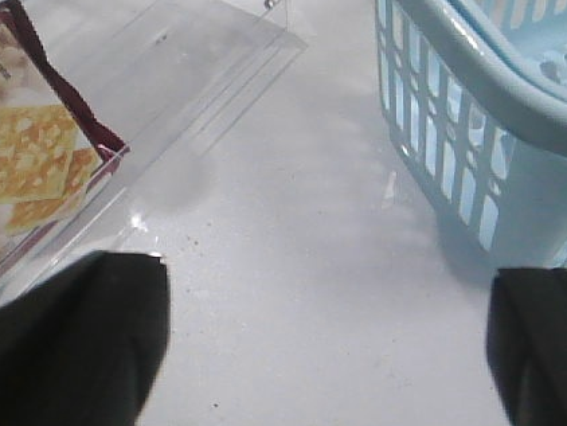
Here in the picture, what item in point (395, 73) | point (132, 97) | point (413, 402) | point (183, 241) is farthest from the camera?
point (132, 97)

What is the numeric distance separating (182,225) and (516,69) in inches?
9.83

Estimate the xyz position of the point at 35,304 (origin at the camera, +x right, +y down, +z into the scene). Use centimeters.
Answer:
(-3.2, 1.2, 9.1)

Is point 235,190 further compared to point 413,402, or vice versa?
point 235,190

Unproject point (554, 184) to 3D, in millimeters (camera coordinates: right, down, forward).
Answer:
(112, -11, 266)

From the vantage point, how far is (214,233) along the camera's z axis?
413 mm

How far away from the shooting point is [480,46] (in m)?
0.228

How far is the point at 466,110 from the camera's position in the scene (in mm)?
295

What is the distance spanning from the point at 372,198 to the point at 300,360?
0.371 ft

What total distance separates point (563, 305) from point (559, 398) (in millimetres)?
22

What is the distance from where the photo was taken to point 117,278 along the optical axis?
10.4cm

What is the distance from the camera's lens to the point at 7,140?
1.182 ft

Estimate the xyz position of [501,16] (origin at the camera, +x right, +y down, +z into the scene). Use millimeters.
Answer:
(150, -135, 436)

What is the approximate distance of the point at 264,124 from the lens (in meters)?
0.457

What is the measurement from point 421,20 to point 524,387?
7.58 inches

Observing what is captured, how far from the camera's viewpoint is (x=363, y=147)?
440 millimetres

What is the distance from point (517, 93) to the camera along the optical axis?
21.5 centimetres

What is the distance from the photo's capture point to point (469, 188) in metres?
0.342

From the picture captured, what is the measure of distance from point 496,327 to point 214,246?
314 millimetres

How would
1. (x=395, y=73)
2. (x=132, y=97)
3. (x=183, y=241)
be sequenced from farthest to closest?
(x=132, y=97) > (x=183, y=241) > (x=395, y=73)

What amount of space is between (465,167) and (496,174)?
0.034 m

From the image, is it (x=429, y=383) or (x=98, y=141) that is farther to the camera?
(x=98, y=141)

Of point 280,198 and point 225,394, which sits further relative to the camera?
point 280,198
